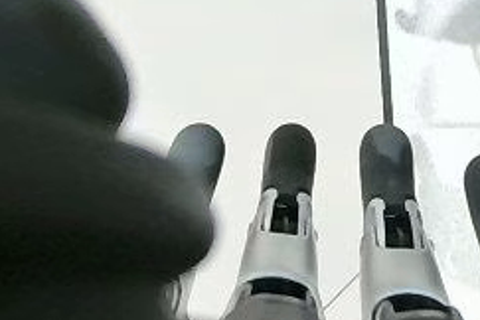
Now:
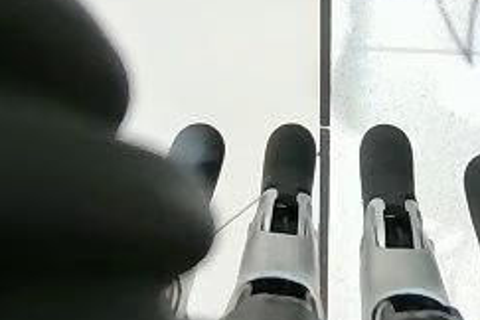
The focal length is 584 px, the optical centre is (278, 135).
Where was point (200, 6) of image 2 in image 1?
[259, 99]
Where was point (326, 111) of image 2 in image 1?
hidden
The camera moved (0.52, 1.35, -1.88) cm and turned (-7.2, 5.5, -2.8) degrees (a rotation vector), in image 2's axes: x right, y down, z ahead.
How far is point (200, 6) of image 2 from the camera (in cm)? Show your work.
Match in image 1: (259, 99)
Lens distortion: small
Without the rotation = (259, 99) rotated by (7.2, -5.5, 2.8) degrees = (205, 21)
Disparity in y = 21 − 6 = 15 px
Pixels from centre = 21 − 135 = -114 px
Depth = (focal length × move down − pixels from centre × move ahead) ÷ disparity = (584 × 1.35 − (-114) × (-1.88)) ÷ 15 = (788.4 − 214.32) ÷ 15 = 574.08 ÷ 15 = 38.3 cm
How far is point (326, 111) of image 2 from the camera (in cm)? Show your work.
Match in image 1: hidden, so can't triangulate
Estimated depth ≈ 63.3 cm
